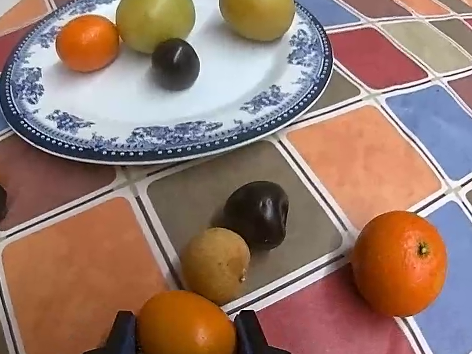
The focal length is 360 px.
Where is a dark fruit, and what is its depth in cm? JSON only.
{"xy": [255, 211], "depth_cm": 13.3}
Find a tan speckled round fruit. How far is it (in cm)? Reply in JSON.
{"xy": [216, 256], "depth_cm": 12.3}
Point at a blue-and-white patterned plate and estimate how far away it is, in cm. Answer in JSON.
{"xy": [110, 115], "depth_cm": 18.7}
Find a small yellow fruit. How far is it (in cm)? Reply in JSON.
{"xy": [255, 2], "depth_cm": 18.1}
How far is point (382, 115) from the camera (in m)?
0.180
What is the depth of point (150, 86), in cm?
19.8
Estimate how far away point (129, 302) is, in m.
0.141
